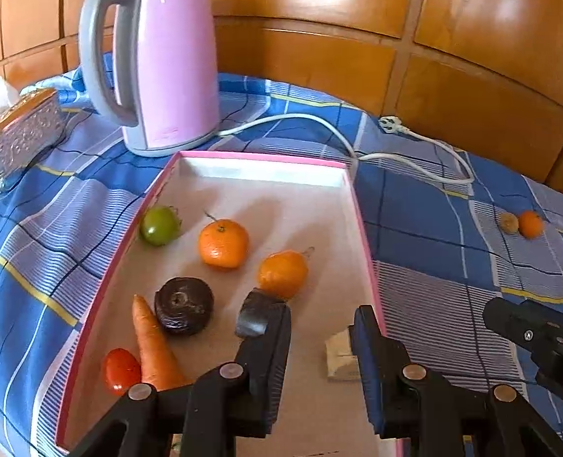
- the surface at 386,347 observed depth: 8.6 cm
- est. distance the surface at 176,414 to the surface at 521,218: 42.7 cm
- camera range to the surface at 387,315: 21.5 cm
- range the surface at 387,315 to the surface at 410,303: 2.8 cm
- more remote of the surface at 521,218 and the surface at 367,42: the surface at 367,42
